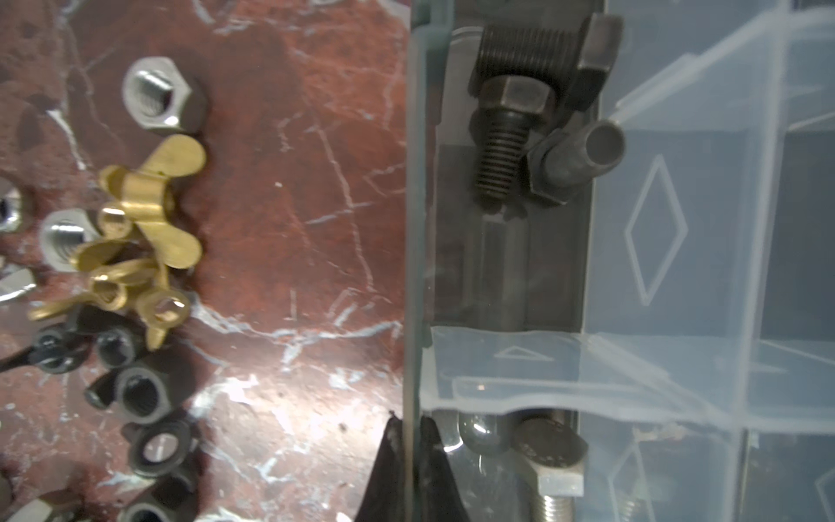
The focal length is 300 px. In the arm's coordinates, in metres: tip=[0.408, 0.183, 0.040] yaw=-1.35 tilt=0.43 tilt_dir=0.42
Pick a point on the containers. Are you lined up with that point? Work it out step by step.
Containers: at (506, 271)
Going straight down, the gripper lands at: (410, 387)
Error right in the image: about 0.038 m
Error up in the image: about 0.046 m
Image right, in the arm's axes = (cos(yaw), sin(yaw)) = (cos(-1.35), sin(-1.35)) = (0.219, -0.976)
Image up, in the arm's axes = (-sin(yaw), cos(yaw)) = (0.976, 0.219)
Move = error right * image right + error up * image up = 0.038 * (0.219, -0.976) + 0.046 * (0.976, 0.219) = (0.053, -0.027) m
Goal = tip + move = (0.408, 0.183) + (0.053, -0.027) = (0.461, 0.156) m
Length of the move = sqrt(0.053^2 + (-0.027)^2) = 0.059 m
Lined up (within 0.02 m)? 0.059 >= 0.02, so no
